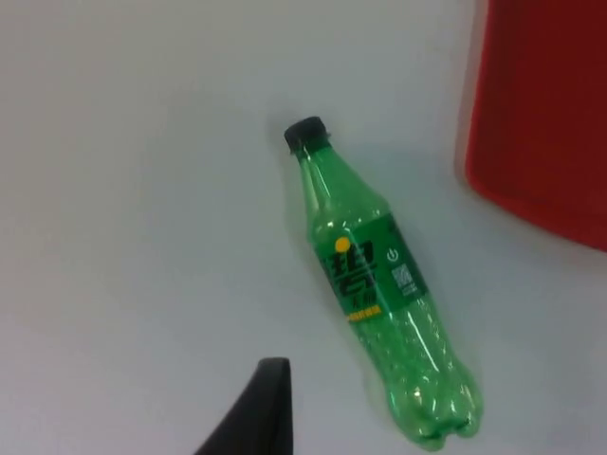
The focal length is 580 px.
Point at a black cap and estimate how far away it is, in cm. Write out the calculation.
Position in the image: (308, 132)
Edges: (285, 140), (325, 127)
Apparent size = sqrt((325 - 285)^2 + (140 - 127)^2) = 42 px
Real size: about 2.9 cm
Depth = focal length * real size / apparent size = 580 * 2.9 / 42 = 40.0 cm
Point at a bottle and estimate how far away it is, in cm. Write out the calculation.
Position in the image: (434, 402)
Edges: (298, 122), (449, 432)
Apparent size = sqrt((449 - 298)^2 + (432 - 122)^2) = 345 px
Real size: about 23.4 cm
Depth = focal length * real size / apparent size = 580 * 23.4 / 345 = 39.3 cm
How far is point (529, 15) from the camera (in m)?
0.50
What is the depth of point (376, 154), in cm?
45.0
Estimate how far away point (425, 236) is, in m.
0.45
